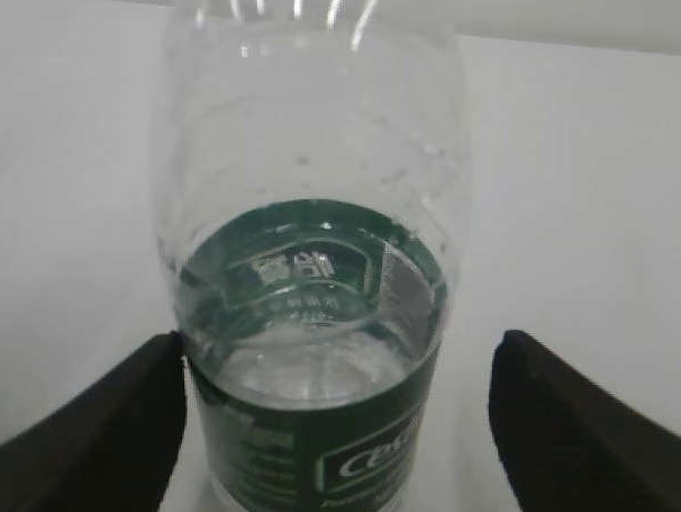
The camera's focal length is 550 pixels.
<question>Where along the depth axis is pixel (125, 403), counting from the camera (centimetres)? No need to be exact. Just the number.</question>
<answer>9</answer>
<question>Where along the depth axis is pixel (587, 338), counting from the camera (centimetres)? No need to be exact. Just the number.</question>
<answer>21</answer>
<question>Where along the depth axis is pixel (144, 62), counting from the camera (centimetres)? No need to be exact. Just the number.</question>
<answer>35</answer>
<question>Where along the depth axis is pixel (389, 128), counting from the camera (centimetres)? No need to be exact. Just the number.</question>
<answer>31</answer>
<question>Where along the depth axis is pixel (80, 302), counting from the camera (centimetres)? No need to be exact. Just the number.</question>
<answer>22</answer>
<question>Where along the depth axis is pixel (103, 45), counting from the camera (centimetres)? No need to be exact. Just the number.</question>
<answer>37</answer>
